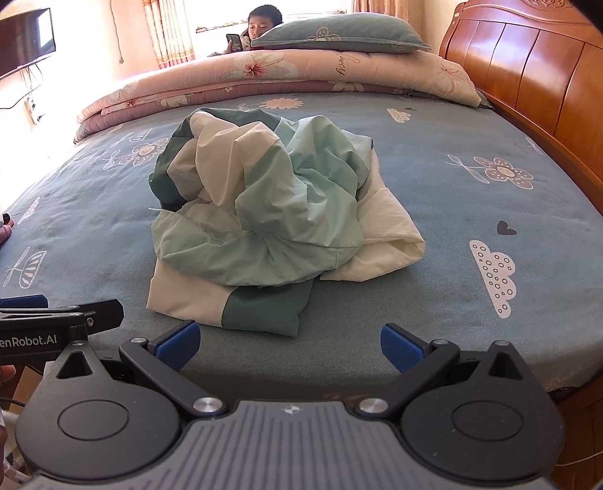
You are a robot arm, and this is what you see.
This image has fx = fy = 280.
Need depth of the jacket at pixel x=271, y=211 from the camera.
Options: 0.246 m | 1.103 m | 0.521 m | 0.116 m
0.246 m
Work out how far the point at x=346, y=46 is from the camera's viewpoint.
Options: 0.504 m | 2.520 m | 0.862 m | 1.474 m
0.862 m
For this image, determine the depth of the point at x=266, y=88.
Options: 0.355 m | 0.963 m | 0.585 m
0.963 m
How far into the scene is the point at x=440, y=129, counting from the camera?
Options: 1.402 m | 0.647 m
0.647 m
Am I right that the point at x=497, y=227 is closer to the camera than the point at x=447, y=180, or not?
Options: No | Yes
Yes
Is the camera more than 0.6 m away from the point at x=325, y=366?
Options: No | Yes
No
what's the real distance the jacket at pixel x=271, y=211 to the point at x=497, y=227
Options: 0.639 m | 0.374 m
0.374 m
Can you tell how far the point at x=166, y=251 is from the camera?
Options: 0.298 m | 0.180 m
0.298 m
